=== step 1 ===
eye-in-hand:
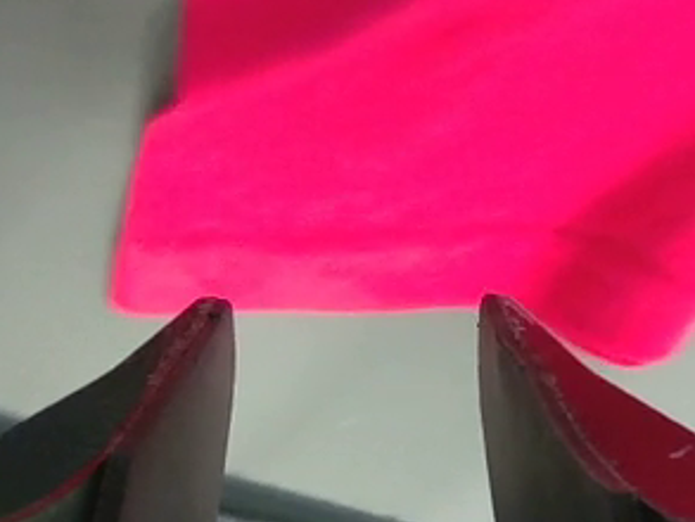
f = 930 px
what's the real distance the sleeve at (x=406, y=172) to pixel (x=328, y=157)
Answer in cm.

1.8 cm

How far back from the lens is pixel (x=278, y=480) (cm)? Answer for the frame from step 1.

27.4 cm

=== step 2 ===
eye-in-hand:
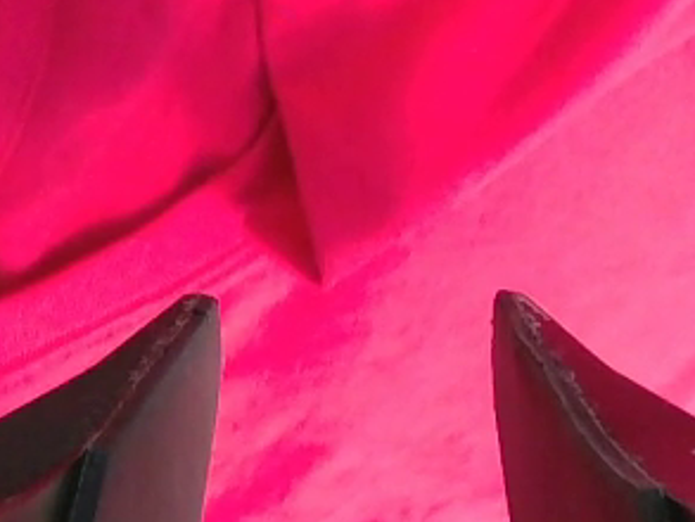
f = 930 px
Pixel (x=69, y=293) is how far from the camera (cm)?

16.7 cm

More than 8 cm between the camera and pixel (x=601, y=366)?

yes

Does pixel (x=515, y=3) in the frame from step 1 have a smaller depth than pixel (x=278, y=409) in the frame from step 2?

yes

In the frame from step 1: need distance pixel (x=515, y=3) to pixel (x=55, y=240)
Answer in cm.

10.4 cm

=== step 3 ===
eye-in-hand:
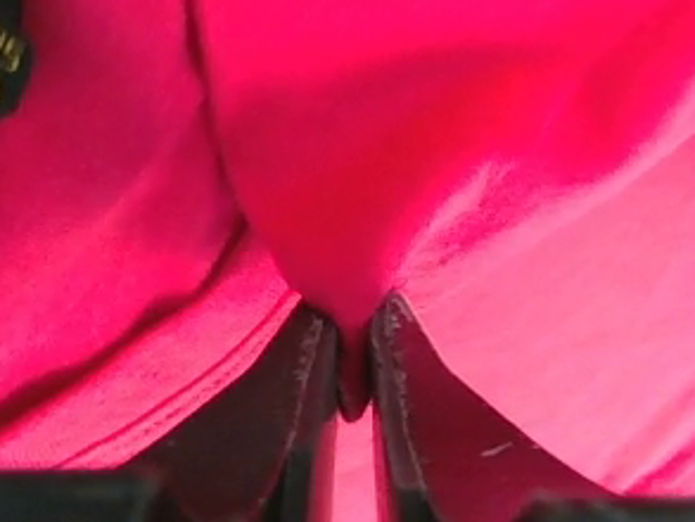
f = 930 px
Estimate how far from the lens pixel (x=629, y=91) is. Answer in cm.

16.2 cm

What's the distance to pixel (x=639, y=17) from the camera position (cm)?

16.1 cm

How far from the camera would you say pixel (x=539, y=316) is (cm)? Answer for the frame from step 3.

22.6 cm

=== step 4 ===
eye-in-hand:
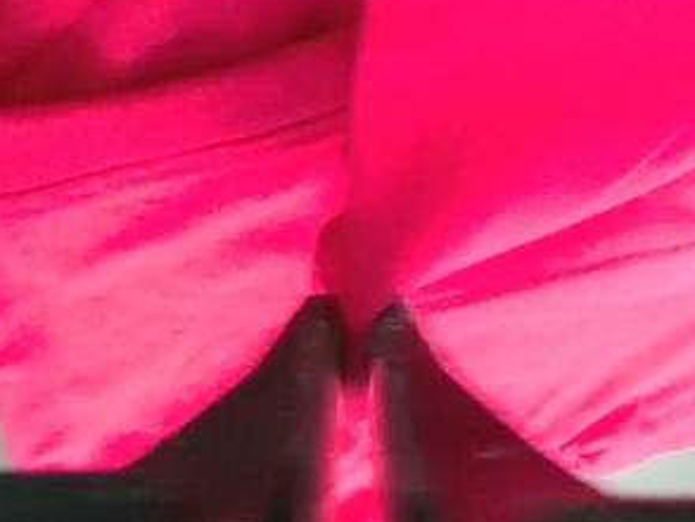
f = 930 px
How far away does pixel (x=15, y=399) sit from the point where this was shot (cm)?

19.3 cm

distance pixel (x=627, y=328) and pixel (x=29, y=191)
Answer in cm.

20.6 cm

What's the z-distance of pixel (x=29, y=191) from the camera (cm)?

14.8 cm

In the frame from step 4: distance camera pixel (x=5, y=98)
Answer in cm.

13.8 cm

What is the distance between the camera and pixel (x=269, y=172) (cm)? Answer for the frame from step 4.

17.4 cm

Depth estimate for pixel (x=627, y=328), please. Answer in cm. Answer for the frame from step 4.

29.6 cm

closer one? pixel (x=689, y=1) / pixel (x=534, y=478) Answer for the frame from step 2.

pixel (x=534, y=478)

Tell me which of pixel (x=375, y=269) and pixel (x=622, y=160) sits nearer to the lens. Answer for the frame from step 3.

pixel (x=375, y=269)

